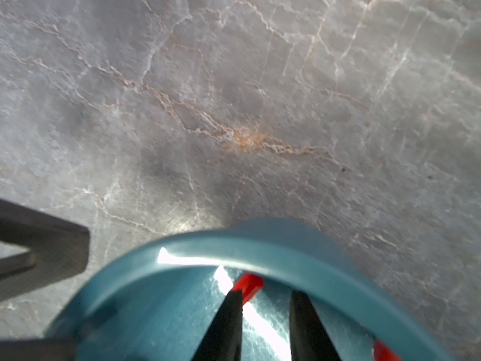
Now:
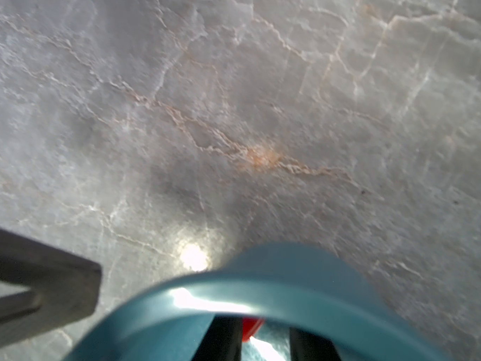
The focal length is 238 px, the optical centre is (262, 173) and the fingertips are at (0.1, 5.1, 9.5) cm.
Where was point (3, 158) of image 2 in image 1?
out of view
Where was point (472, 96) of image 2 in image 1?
[447, 75]
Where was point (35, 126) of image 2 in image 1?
[26, 112]
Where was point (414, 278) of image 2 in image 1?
[391, 249]
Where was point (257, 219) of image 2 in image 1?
[244, 197]
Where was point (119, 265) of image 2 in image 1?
[114, 244]
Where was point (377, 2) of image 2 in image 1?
out of view
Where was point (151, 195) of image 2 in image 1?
[142, 177]
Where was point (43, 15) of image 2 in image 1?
[28, 0]
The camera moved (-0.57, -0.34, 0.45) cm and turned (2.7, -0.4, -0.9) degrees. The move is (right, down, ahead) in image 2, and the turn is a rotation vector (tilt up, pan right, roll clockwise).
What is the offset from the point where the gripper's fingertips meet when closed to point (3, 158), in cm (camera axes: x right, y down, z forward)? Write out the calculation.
In image 1: out of view, so can't triangulate
Depth ≈ 13.7 cm
Right of the camera = (x - centre x) · depth / focal length = (3 - 262) · 13.7 / 238 = -14.9 cm
Down from the camera = (y - centre y) · depth / focal length = (158 - 173) · 13.7 / 238 = -0.9 cm
Offset = (right, down, depth) - fingertips = (-14.9, -0.9, 13.7) - (0.1, 5.1, 9.5) = (-15.0, -6.0, 4.2) cm
Between the fingers? no
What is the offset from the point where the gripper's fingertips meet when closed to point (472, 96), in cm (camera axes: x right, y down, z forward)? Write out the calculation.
In image 1: (447, 75)
Lens distortion: small
With the camera's turn undone = (447, 75) rotated by (-2.7, 0.4, 0.9) degrees = (448, 90)
Shift in x = 448 - 472 = -24 px
Pixels from centre = 448 - 262 = 186 px
Depth = (focal length · move right - pixels from centre · move ahead) / shift = (238 · (-0.57) - 186 · 0.45) / (-24) = (-135.66 - 83.7) / (-24) = -219.36 / (-24) = 9.1 cm
Right of the camera ≈ 8.0 cm
Down from the camera ≈ -2.7 cm
Offset = (right, down, depth) - fingertips = (8.0, -2.7, 9.1) - (0.1, 5.1, 9.5) = (7.9, -7.8, -0.4) cm
Between the fingers? no
